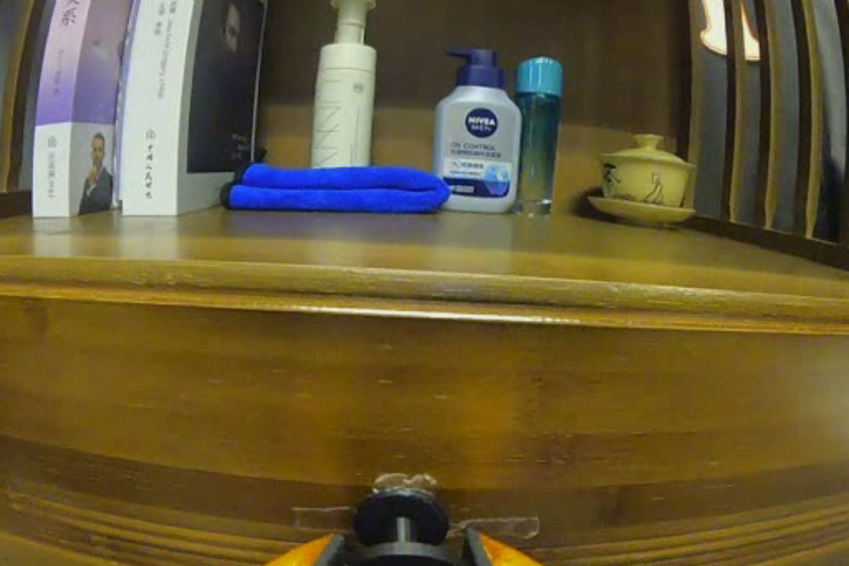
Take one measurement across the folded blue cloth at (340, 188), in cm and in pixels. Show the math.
Actual size ≈ 13.1 cm
Edge pixels: (230, 187), (447, 190)
Apparent size = √((447 − 230)² + (190 − 187)²) = 217 px
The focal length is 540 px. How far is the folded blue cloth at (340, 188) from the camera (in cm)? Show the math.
Distance from the camera = focal length × actual size ÷ apparent size = 540 × 13.1 ÷ 217 = 32.6 cm
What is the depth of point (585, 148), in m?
0.477
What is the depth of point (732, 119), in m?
0.373
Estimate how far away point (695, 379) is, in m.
0.148
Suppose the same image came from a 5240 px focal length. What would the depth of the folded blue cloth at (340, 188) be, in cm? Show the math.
Distance from the camera = focal length × actual size ÷ apparent size = 5240 × 13.1 ÷ 217 = 316.3 cm
